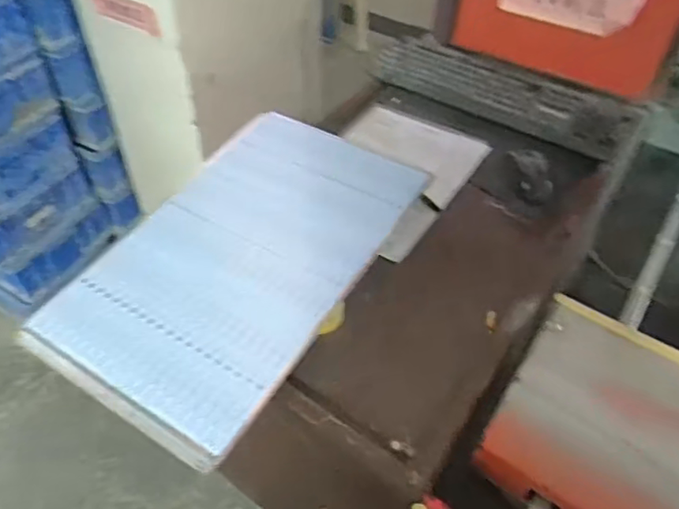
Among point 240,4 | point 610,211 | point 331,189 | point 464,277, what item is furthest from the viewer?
point 240,4

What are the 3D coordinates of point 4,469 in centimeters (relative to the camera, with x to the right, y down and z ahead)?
(-82.2, 52.6, 138.8)

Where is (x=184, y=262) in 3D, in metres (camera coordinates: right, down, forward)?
(-0.185, 0.009, 0.676)

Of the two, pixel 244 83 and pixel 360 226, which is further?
pixel 244 83

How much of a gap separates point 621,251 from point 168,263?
823 mm

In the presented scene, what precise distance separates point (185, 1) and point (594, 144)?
4.122 ft

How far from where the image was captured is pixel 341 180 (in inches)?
32.53

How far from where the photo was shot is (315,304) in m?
0.645

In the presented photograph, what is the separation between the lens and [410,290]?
2.478 ft

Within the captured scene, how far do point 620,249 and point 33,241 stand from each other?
4.670 ft

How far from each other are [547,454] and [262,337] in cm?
30.3

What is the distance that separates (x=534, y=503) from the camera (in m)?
0.568

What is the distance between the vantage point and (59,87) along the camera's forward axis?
1.392m

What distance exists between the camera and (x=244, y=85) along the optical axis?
1.624 metres

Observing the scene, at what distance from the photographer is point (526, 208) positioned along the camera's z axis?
2.713ft

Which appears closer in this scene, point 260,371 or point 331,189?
point 260,371

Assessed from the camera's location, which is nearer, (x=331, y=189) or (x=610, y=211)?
(x=331, y=189)

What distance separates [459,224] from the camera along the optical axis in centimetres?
77.6

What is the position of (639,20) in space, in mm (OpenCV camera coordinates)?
(433, -339, 846)

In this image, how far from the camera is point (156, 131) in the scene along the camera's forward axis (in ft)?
4.632

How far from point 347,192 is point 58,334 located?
412 mm

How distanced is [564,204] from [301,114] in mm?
986

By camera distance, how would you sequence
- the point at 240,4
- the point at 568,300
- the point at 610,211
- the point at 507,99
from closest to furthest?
1. the point at 568,300
2. the point at 507,99
3. the point at 610,211
4. the point at 240,4
